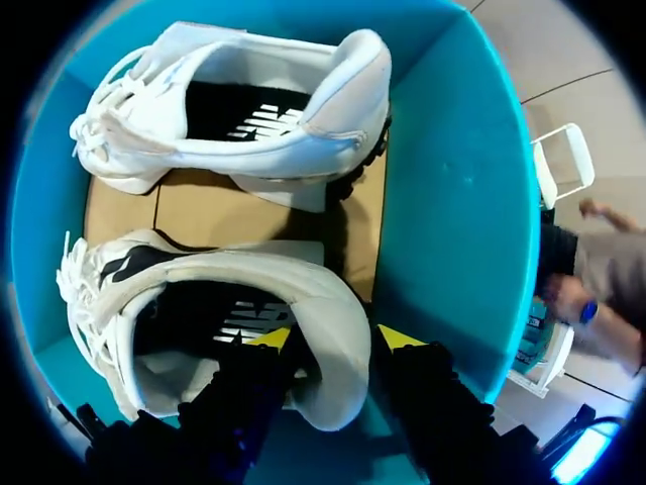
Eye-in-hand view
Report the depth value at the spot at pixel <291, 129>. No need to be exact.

About 12 cm

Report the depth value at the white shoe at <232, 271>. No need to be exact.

About 8 cm

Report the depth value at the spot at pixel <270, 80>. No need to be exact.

About 10 cm

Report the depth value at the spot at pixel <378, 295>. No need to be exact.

About 17 cm

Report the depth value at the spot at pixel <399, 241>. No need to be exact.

About 15 cm

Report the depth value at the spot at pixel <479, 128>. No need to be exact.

About 7 cm

